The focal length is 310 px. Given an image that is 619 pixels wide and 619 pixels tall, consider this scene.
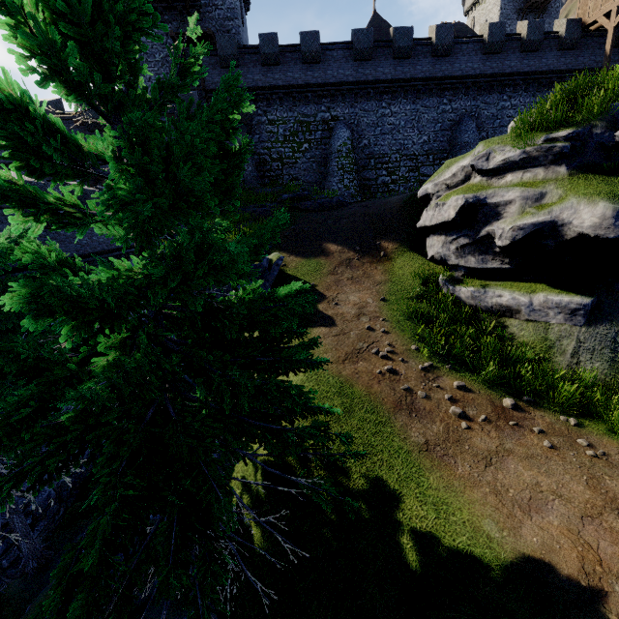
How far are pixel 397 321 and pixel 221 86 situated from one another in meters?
9.69

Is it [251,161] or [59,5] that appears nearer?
[59,5]

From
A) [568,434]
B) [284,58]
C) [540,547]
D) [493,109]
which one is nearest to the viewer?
[540,547]

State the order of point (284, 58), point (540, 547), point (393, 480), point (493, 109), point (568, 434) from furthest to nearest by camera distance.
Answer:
1. point (493, 109)
2. point (284, 58)
3. point (568, 434)
4. point (393, 480)
5. point (540, 547)

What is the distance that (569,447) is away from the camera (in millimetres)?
7195

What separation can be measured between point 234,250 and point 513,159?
428 inches

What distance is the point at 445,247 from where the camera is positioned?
12195 millimetres

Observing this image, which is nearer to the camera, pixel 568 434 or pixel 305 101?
pixel 568 434

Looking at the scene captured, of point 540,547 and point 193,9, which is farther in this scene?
point 193,9

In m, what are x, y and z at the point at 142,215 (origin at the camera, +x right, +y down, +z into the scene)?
(-1.83, -1.03, 3.39)

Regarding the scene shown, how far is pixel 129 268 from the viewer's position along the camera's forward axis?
408 centimetres

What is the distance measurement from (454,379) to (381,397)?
2.42 metres

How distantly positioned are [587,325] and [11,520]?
1681cm

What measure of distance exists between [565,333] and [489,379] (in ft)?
9.18

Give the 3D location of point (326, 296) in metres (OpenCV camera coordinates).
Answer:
(0.72, -0.56, 13.23)

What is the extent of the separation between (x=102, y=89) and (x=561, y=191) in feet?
36.8

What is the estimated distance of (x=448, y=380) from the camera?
30.2ft

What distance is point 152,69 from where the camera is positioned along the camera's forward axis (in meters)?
24.4

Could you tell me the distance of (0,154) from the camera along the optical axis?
20.9 meters

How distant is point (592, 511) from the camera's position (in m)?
5.75

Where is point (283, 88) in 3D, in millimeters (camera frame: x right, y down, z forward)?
(-1946, -16780, 23500)

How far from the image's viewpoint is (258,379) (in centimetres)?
392

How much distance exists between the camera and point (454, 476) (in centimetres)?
666
